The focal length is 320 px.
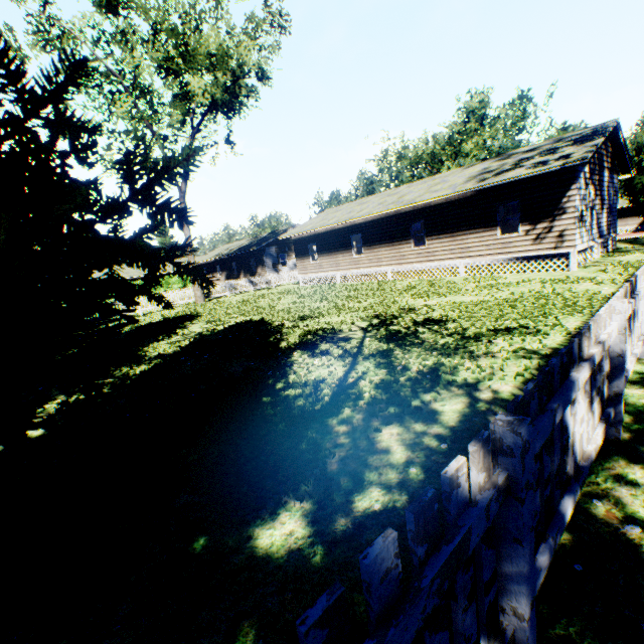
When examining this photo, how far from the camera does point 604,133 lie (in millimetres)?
14148

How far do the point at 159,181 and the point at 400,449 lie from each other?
3.37 meters

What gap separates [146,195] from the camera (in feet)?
5.00

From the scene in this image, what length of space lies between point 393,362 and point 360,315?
520 cm

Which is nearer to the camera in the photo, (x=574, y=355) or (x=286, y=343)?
(x=574, y=355)

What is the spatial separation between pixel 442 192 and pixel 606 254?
1035 centimetres

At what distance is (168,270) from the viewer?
173 feet

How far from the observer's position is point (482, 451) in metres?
1.25

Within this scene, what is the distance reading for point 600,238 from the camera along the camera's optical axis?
17.2 metres

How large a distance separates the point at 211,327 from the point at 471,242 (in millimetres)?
13874

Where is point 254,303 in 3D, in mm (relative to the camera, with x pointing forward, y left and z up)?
(19484, 4110, 1126)

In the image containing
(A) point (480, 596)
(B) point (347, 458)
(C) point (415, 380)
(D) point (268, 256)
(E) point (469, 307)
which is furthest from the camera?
(D) point (268, 256)

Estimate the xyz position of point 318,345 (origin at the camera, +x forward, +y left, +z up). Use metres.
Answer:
(8.26, 0.09, -0.61)

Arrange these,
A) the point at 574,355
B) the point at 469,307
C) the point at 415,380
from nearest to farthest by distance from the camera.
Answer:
the point at 574,355
the point at 415,380
the point at 469,307

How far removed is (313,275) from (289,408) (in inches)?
926

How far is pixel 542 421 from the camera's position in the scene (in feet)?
5.39

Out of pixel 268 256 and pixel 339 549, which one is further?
pixel 268 256

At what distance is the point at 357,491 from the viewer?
306cm

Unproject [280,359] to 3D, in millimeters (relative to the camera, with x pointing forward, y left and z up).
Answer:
(7668, 994, -899)

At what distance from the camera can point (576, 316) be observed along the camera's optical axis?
290 inches

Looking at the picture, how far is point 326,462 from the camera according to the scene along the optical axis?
11.6 ft

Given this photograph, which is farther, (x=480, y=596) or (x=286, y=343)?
(x=286, y=343)

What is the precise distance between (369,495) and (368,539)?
47 cm
